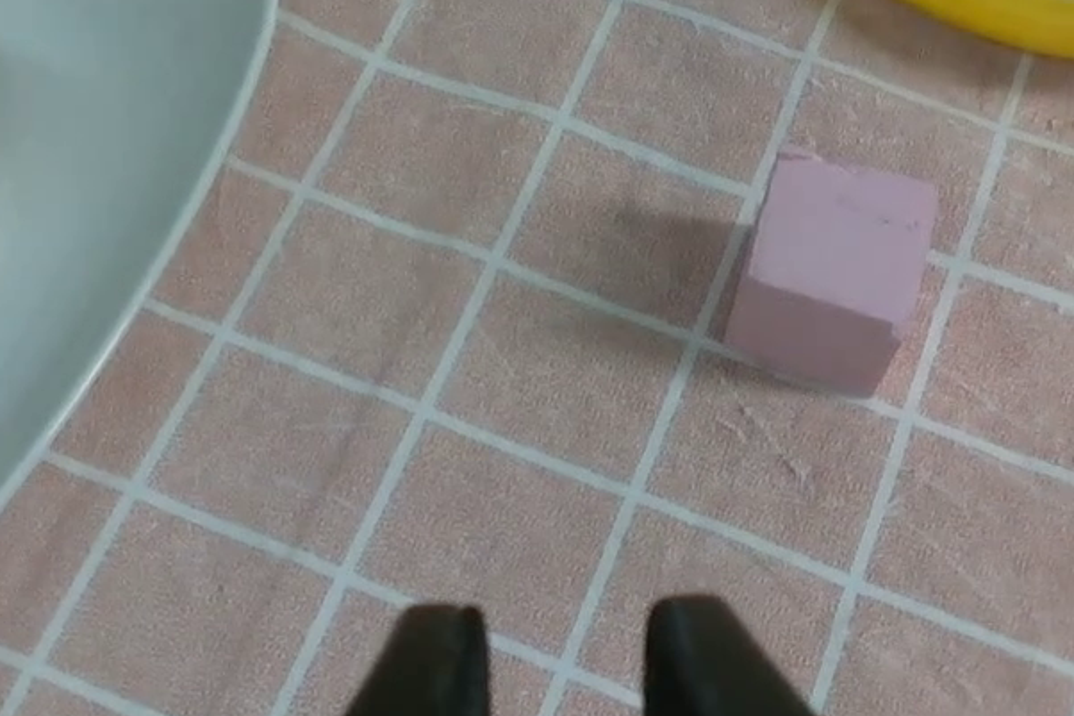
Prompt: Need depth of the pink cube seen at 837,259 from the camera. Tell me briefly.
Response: Roughly 12.7 inches from the viewpoint.

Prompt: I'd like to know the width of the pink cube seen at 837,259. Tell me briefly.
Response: Roughly 1.3 inches.

